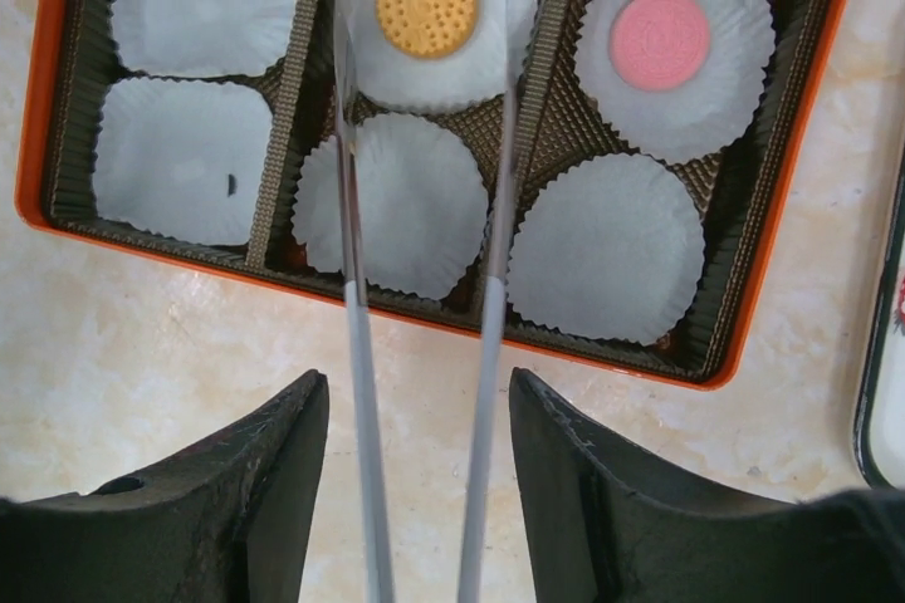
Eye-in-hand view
Of the two upright gridlines in a rule-of-thirds overlay, which one, left or right, is more distant from the orange box at (47, 82)? Return JSON. Answer: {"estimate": "right"}
Would tapping the pink cookie from the left move it closer to the middle of the image? Return JSON. Answer: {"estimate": "no"}
